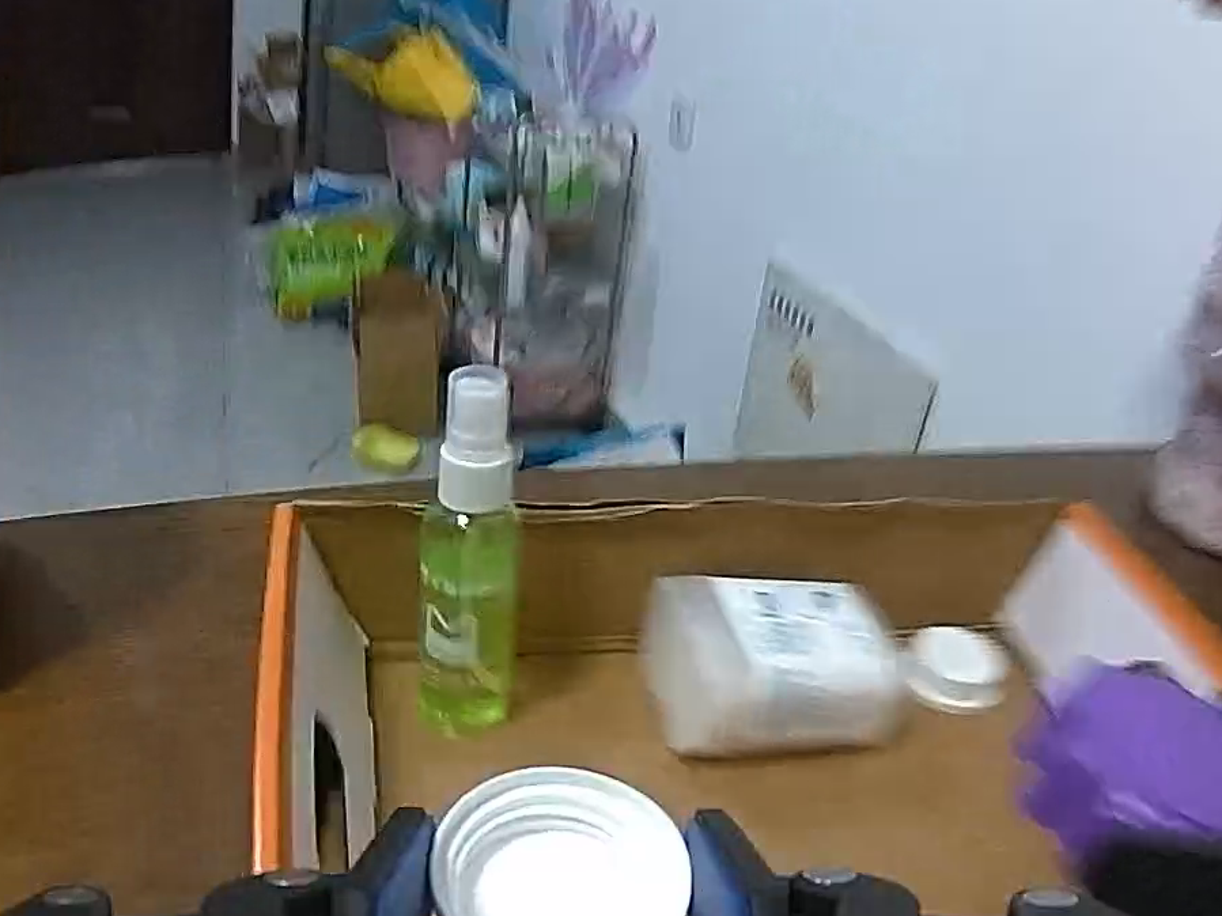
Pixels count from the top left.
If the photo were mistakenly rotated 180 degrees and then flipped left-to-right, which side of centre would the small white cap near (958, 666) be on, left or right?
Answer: right
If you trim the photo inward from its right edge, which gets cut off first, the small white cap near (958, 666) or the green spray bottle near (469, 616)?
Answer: the small white cap
